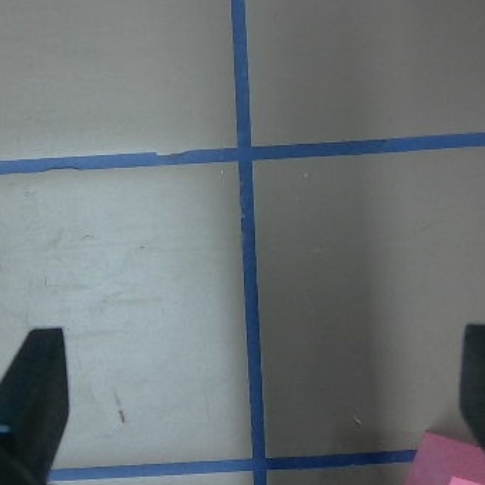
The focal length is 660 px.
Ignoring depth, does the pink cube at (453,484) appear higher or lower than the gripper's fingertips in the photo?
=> lower
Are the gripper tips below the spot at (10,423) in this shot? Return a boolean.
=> false
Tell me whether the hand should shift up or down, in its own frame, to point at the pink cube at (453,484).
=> down
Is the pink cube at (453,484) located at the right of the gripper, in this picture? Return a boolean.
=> true
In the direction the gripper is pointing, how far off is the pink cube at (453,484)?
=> about 24.0 centimetres
